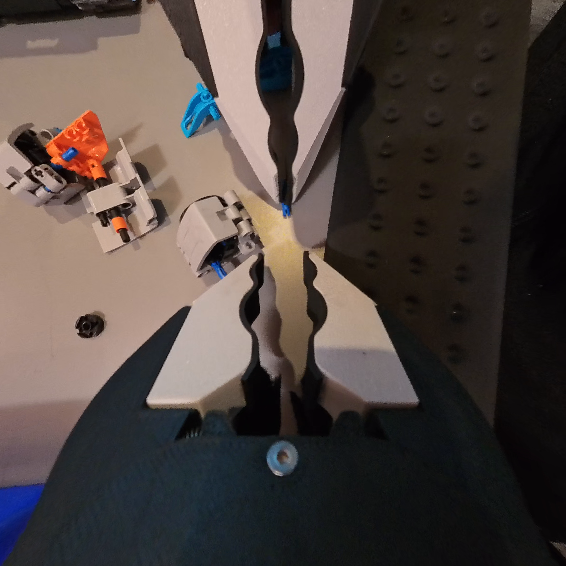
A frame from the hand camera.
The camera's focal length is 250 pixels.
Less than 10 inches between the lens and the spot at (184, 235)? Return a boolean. True
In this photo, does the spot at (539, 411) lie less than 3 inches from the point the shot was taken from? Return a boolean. False
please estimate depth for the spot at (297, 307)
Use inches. 6.4
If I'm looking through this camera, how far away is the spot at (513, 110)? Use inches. 5.6
